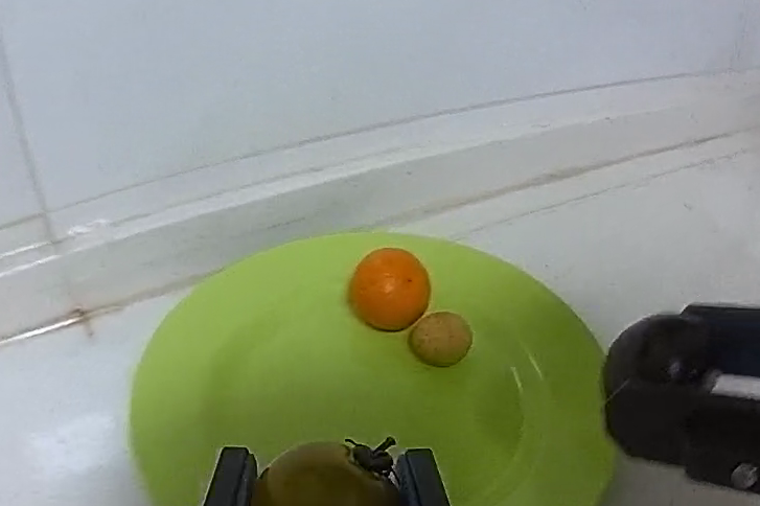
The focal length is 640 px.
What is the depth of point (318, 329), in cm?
32.2
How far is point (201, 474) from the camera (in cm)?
24.8
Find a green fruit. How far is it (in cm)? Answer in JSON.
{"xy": [329, 502], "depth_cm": 10.1}
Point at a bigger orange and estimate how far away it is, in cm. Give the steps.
Pixel: (387, 285)
Edges: (348, 289), (430, 289)
Size in the image = 430 - 348 = 82 px
Real size ≈ 3.9 cm
Distance = focal length · real size / size in the image = 640 · 3.9 / 82 = 30.4 cm
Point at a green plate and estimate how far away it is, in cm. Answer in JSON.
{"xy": [266, 361], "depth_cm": 30.5}
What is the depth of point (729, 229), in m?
0.396
